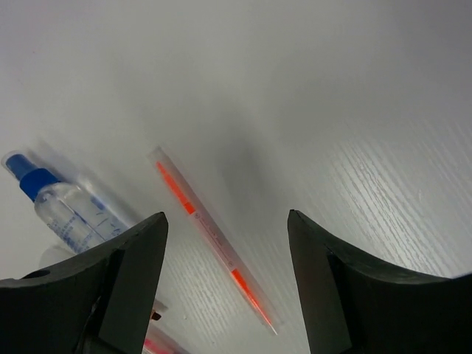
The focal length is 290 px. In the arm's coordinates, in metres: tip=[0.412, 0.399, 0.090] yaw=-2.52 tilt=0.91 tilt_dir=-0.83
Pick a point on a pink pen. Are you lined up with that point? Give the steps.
Pink pen: pixel (210, 236)
Spot straight below the gripper: (242, 209)
Gap right in the image ~ -0.023 m
Gap up in the image ~ -0.019 m
Image right, in the arm's axes = (cos(yaw), sin(yaw)) = (cos(-2.52), sin(-2.52)) = (-0.813, -0.582)
Image up, in the arm's axes = (-sin(yaw), cos(yaw)) = (0.582, -0.813)
Move = gap right * image right + gap up * image up = -0.023 * (-0.813, -0.582) + (-0.019) * (0.582, -0.813) = (0.008, 0.029) m
Target = tip + move = (0.412, 0.399) + (0.008, 0.029) = (0.420, 0.428) m
Distance to move = sqrt(0.008**2 + 0.029**2) = 0.030 m
Lined up (within 0.02 m)? 0.030 >= 0.02, so no
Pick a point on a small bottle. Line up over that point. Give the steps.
Small bottle: pixel (67, 210)
Spot straight below the gripper: (242, 209)
Gap right in the image ~ -0.125 m
Gap up in the image ~ 0.000 m
Image right, in the arm's axes = (cos(yaw), sin(yaw)) = (cos(-2.52), sin(-2.52)) = (-0.813, -0.582)
Image up, in the arm's axes = (-sin(yaw), cos(yaw)) = (0.582, -0.813)
Move = gap right * image right + gap up * image up = -0.125 * (-0.813, -0.582) + 0.000 * (0.582, -0.813) = (0.102, 0.073) m
Target = tip + move = (0.412, 0.399) + (0.102, 0.073) = (0.514, 0.472) m
Distance to move = sqrt(0.102**2 + 0.073**2) = 0.125 m
Already lined up (within 0.02 m)? 0.125 >= 0.02, so no
